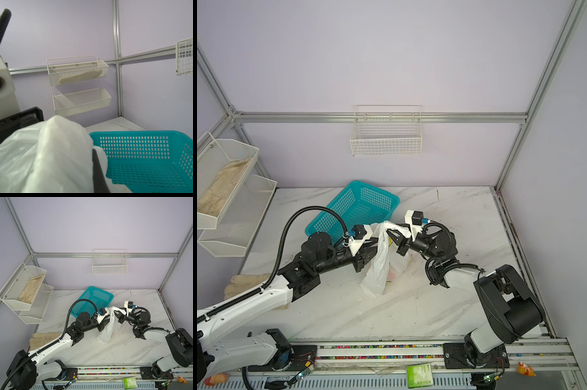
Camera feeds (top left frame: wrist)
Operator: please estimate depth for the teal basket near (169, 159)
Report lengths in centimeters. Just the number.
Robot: 42.7
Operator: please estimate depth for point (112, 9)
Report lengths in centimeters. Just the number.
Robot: 72.3
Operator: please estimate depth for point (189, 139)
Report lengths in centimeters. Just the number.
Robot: 38.0
